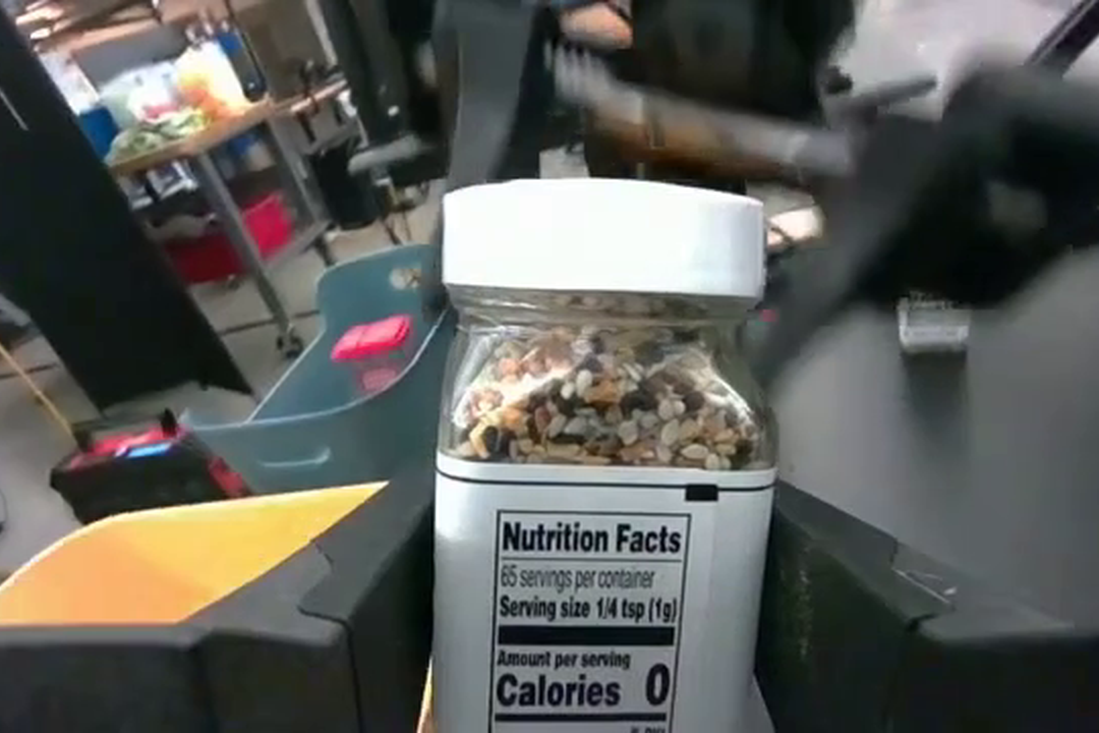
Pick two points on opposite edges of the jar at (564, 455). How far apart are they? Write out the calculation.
True size ≈ 4.1 cm
Opposite edges: (438, 454), (774, 459)
Size in pixels = √((774 - 438)² + (459 - 454)²) = 336 px
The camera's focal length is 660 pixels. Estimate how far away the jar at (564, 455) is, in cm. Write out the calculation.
Distance = focal length × true size / size in pixels = 660 × 4.1 / 336 = 8.1 cm
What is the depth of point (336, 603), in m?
0.062
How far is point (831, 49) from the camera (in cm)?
16.9
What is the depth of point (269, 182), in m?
3.336
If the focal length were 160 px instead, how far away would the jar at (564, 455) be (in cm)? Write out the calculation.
Distance = focal length × true size / size in pixels = 160 × 4.1 / 336 = 2.0 cm
